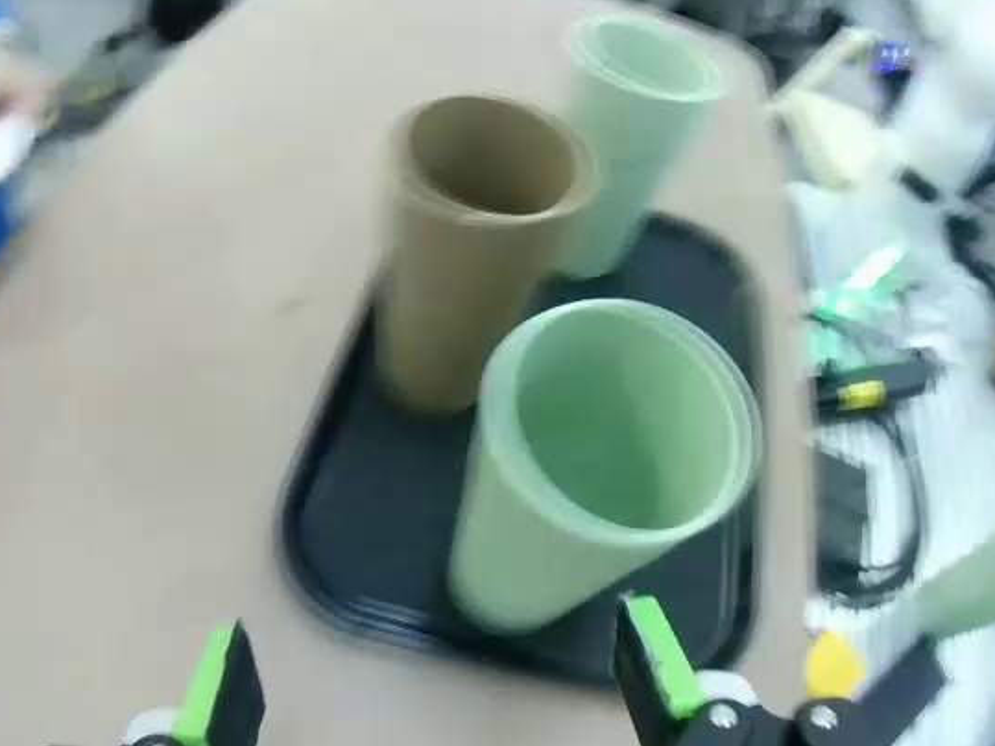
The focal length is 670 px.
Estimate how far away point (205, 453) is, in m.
0.352
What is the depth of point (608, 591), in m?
0.337
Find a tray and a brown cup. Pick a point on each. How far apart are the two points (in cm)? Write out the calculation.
Tray: at (371, 495), depth: about 34.8 cm
Brown cup: at (495, 178), depth: about 31.3 cm
Difference across the image: about 17.0 cm
Depth difference = 34.8 - 31.3 = 3.5 cm
Total distance = sqrt(difference across the image^2 + depth difference^2) = sqrt(17.0^2 + 3.5^2) = 17.4 cm
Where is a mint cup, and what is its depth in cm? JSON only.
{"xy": [619, 440], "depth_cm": 26.2}
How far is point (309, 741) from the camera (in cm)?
28.3
